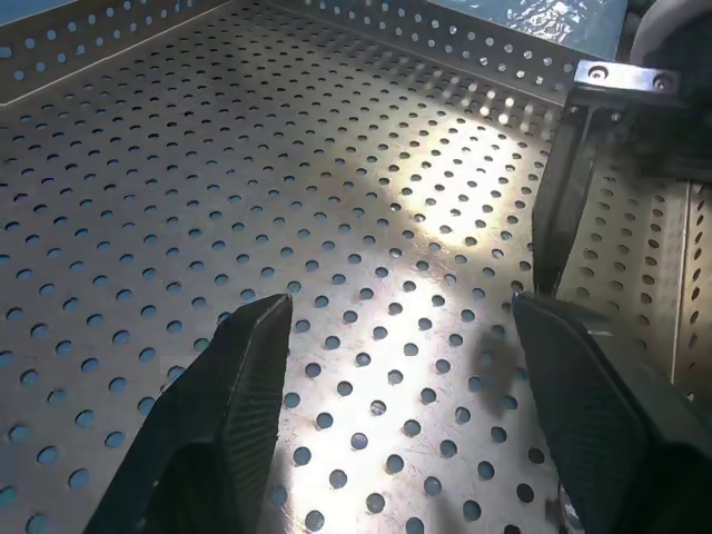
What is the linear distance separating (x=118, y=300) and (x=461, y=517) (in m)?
0.16

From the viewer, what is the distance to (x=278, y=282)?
202mm

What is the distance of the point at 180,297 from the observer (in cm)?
19.2

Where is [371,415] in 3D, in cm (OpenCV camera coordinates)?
(0.5, 5.4, 16.8)

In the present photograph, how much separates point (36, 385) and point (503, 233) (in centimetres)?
22.2

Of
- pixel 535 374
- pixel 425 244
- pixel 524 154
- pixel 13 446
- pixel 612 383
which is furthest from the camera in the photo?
pixel 524 154

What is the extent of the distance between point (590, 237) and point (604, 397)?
19.9 centimetres

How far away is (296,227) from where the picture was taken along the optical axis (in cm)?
22.4

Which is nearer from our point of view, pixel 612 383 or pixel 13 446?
pixel 612 383

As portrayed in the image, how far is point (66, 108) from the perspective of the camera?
272 millimetres

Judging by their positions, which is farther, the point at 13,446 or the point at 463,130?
the point at 463,130

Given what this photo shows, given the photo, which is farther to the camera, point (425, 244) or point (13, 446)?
point (425, 244)

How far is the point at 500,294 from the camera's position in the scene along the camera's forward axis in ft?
0.68

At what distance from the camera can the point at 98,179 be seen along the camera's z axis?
9.25 inches

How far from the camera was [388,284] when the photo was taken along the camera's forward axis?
207 millimetres

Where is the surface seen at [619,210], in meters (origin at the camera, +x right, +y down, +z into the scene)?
(0.152, -0.037, 0.254)

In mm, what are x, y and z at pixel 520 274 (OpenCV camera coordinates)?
(80, 0, 218)

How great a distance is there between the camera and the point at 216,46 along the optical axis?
13.27 inches

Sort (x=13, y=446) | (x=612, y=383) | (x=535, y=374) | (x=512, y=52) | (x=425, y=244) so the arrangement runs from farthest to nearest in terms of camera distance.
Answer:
1. (x=512, y=52)
2. (x=425, y=244)
3. (x=13, y=446)
4. (x=535, y=374)
5. (x=612, y=383)

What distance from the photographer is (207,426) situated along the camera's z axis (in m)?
0.06

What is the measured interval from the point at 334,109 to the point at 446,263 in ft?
0.47

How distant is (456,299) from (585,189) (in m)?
0.07

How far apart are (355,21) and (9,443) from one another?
367 millimetres
